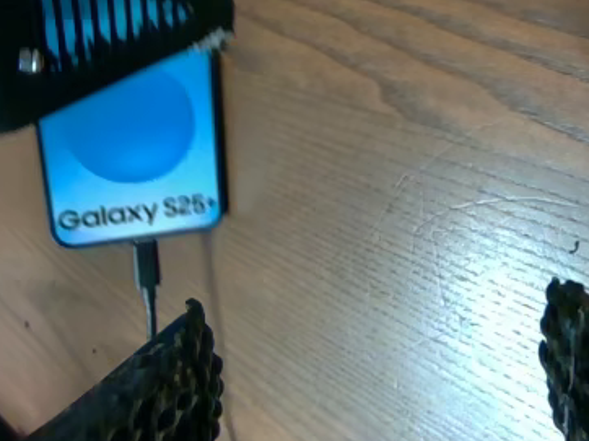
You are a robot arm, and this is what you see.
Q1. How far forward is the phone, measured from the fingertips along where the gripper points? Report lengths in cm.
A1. ~14.5 centimetres

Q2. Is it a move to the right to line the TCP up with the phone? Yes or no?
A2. No

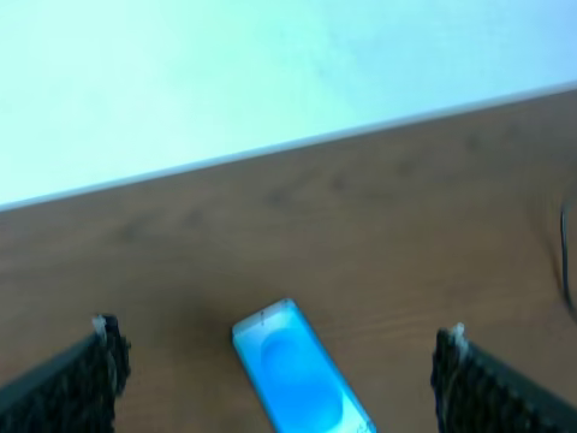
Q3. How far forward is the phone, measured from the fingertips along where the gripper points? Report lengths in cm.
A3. ~17.8 centimetres

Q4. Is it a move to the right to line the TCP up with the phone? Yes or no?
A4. Yes

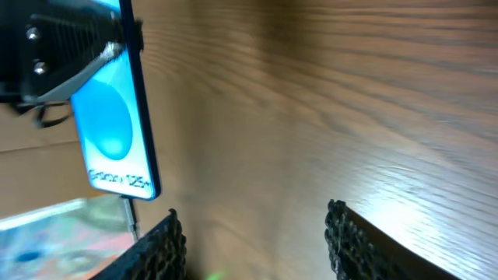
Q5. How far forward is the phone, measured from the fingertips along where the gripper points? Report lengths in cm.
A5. ~8.6 centimetres

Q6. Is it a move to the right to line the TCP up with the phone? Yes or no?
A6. No

